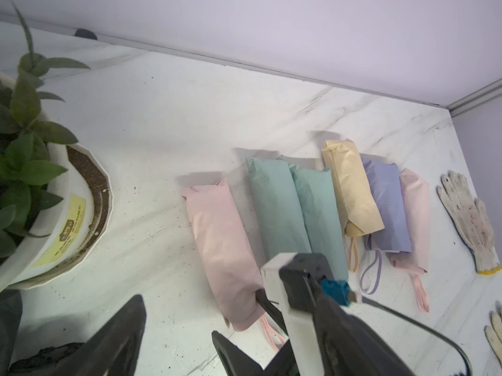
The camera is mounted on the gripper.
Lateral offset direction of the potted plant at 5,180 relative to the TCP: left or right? left
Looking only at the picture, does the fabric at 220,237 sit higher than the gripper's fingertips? yes
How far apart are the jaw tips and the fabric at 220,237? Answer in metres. 0.176
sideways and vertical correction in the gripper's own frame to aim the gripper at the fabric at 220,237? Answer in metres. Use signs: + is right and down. (-0.017, 0.088)
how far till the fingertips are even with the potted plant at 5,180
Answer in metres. 0.040
